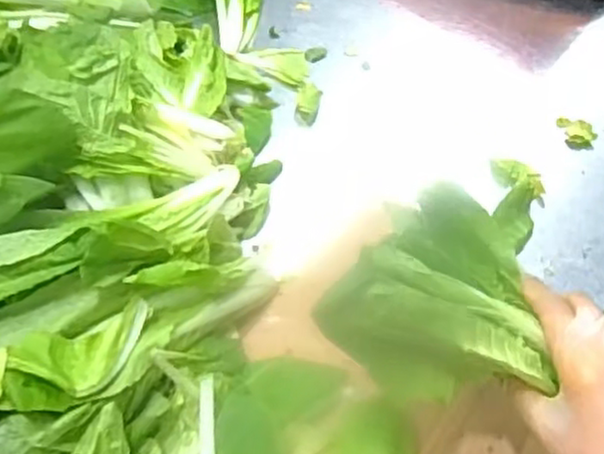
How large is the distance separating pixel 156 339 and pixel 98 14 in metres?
0.253

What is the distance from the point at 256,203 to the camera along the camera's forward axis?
21.87 inches

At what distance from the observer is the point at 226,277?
0.484m

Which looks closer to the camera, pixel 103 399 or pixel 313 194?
pixel 103 399

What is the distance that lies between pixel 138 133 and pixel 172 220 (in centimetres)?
7.5

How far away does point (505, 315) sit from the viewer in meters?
0.380

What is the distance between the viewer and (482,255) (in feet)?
1.344

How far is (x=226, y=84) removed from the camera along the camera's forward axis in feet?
1.936

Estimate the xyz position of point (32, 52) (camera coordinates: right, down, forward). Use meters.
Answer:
(-0.196, -0.131, 0.520)

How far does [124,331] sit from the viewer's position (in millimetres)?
450

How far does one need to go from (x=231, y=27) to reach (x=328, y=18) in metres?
0.098

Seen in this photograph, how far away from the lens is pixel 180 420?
0.471m

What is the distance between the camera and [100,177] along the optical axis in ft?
1.633

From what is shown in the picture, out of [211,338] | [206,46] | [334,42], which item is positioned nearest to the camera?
[211,338]

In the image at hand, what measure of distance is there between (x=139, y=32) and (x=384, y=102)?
22.9 centimetres

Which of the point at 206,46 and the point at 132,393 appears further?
the point at 206,46

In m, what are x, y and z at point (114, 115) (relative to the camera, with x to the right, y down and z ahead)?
(-0.131, -0.082, 0.504)

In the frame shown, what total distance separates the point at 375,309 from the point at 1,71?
37.2 cm

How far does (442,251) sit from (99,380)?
0.211m

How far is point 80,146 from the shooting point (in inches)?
18.95

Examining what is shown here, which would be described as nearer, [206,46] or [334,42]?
[206,46]

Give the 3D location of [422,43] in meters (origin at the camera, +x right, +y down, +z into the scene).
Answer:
(0.120, -0.183, 0.660)

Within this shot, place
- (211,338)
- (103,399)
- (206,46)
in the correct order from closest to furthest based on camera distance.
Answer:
(103,399)
(211,338)
(206,46)
